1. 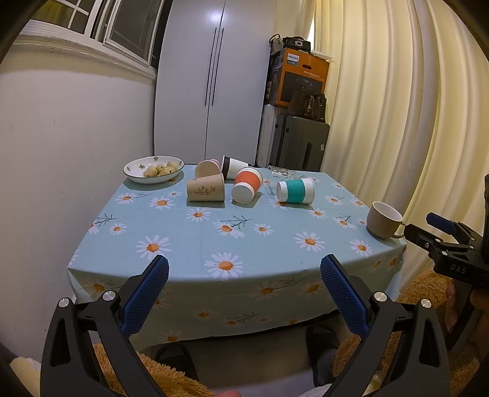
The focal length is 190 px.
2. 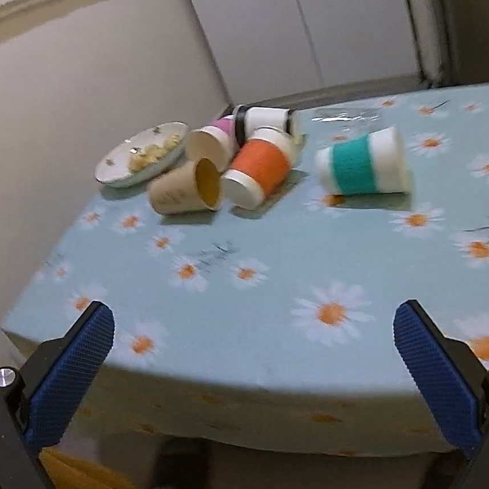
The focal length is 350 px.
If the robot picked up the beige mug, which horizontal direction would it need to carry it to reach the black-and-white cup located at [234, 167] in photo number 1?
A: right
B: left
B
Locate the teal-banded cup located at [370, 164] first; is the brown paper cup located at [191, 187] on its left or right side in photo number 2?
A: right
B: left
B
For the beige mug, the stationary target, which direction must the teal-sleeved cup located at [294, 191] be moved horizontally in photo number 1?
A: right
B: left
A
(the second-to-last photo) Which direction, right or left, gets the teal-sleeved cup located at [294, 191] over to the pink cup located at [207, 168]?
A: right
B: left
B
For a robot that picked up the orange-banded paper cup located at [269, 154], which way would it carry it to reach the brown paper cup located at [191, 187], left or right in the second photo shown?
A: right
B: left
B
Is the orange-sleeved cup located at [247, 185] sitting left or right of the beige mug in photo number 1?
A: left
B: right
A
